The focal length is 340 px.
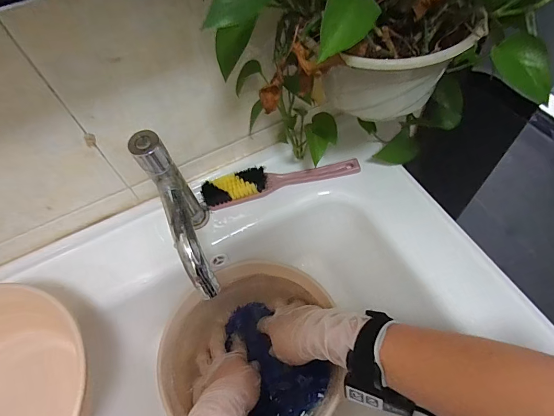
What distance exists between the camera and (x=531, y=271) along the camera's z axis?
1398 mm

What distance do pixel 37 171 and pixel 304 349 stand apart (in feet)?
1.162

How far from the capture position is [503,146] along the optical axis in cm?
91.9

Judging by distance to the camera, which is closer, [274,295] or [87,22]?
[87,22]

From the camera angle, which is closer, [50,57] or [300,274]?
[50,57]

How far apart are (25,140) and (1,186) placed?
0.070 m

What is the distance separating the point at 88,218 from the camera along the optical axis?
1.571ft

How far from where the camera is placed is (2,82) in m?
0.305

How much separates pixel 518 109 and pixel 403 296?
0.676 metres

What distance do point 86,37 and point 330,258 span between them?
40.6 centimetres

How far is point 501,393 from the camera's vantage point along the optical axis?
9.50 inches

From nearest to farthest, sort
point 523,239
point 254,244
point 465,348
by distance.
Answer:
point 465,348, point 254,244, point 523,239

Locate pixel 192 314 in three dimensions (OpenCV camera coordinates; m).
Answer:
(-0.115, 0.146, 0.471)

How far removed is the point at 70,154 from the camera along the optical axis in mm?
390

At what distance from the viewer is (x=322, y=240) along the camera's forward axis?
52.6 centimetres

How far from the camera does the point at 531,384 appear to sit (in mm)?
232

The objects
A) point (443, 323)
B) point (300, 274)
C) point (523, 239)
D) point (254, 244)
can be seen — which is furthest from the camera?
point (523, 239)

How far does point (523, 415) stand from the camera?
23.0cm

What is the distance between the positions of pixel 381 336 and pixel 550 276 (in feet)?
4.764

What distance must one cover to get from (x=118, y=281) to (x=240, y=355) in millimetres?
198

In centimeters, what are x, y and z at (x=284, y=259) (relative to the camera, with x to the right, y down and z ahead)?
(1.1, 8.1, 54.4)

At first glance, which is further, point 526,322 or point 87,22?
point 526,322

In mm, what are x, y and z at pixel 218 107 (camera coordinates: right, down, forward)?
(-74, -126, 435)
